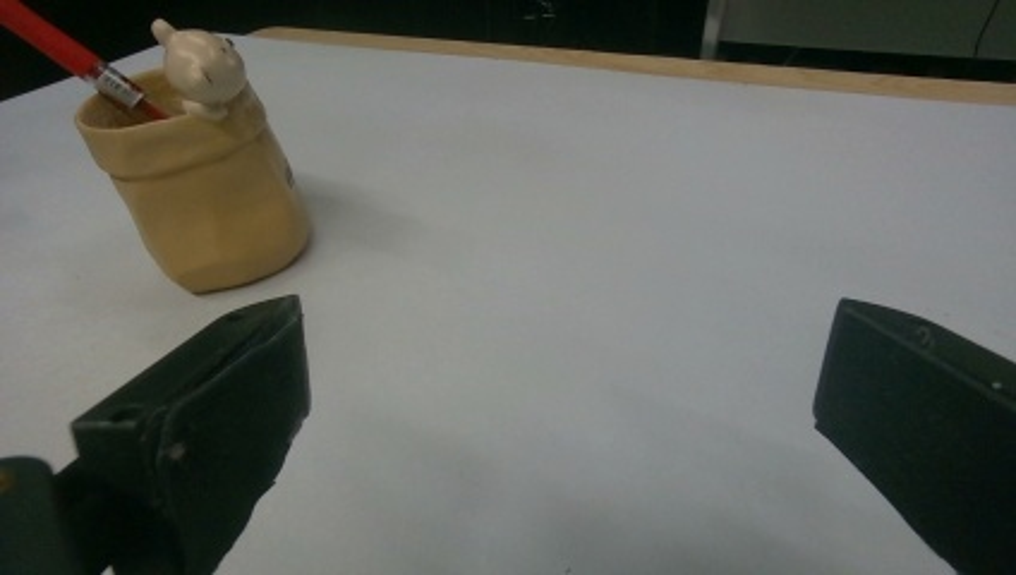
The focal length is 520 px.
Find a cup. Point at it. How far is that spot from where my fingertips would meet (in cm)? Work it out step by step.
Where the fingertips would meet: pixel (548, 317), depth ≈ 11.2 cm
Cup: pixel (200, 183), depth ≈ 20.6 cm
Forward = object depth − fingertip depth = 20.6 − 11.2 = 9.4 cm
Right of the fingertips ≈ -13.1 cm
Down from the fingertips ≈ -4.8 cm
Distance = √(forward² + right² + down²) = √(9.4² + (-13.1)² + (-4.8)²) = 16.8 cm
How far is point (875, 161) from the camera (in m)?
0.275
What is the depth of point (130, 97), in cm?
22.1
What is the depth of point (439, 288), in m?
0.227
